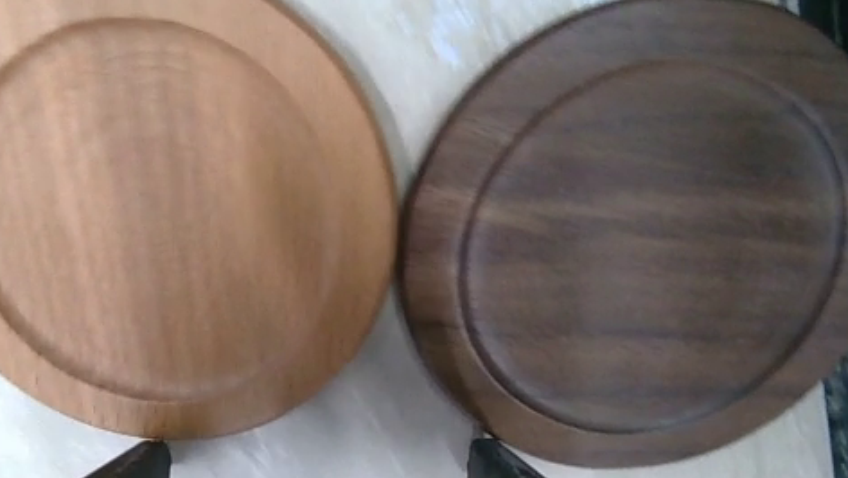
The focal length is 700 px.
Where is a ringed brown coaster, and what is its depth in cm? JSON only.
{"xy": [653, 221], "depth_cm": 12.7}
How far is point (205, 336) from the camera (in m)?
0.134
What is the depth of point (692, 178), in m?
0.123
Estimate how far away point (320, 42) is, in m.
0.113
